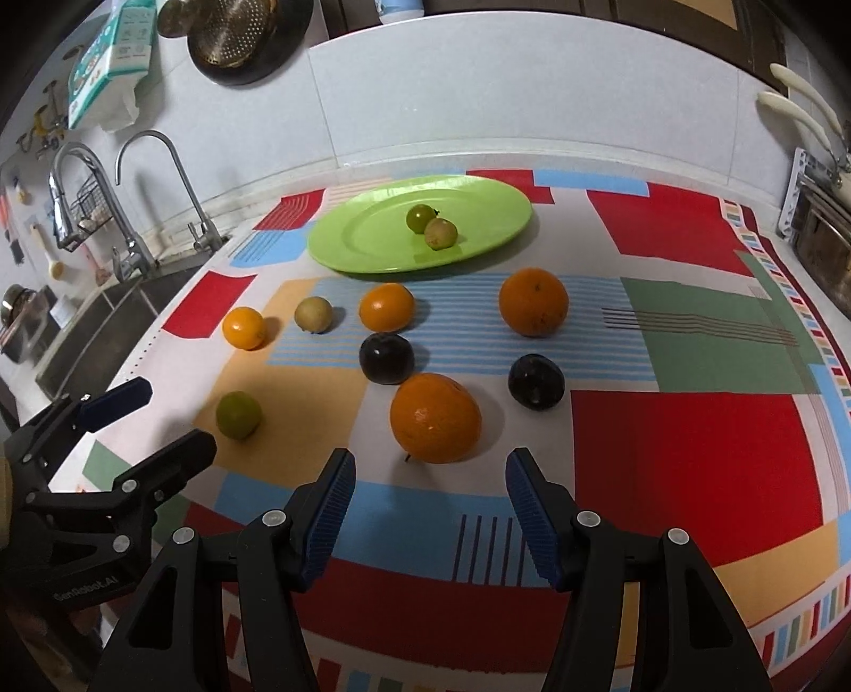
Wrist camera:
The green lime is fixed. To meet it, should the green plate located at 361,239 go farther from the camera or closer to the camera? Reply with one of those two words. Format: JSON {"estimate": "closer"}
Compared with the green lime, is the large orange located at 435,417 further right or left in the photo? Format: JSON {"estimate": "right"}
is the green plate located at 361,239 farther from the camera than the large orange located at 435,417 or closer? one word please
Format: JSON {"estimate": "farther"}
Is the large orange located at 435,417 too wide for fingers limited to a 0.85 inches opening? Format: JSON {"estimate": true}
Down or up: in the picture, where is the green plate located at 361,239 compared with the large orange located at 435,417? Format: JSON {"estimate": "up"}
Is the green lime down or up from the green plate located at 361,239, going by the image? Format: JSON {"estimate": "down"}
